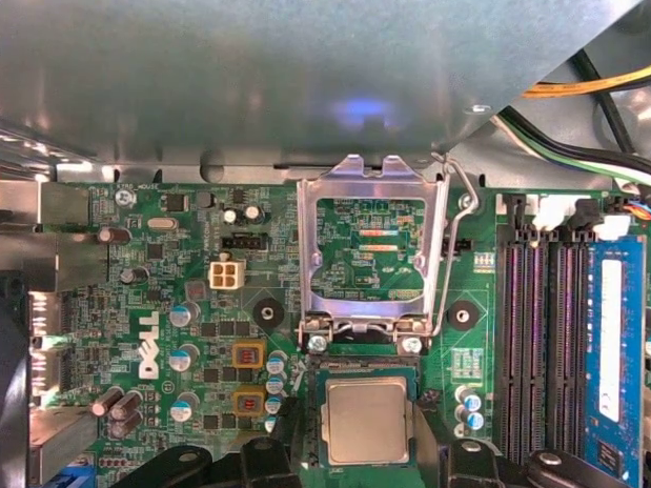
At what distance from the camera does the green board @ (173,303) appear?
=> About 0.162 metres from the camera.
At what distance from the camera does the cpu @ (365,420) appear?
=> About 0.152 metres from the camera.
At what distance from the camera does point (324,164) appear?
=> About 0.165 metres from the camera.
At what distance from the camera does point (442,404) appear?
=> About 0.156 metres from the camera.
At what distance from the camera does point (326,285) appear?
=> About 0.162 metres from the camera.
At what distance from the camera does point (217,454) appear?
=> About 0.161 metres from the camera.
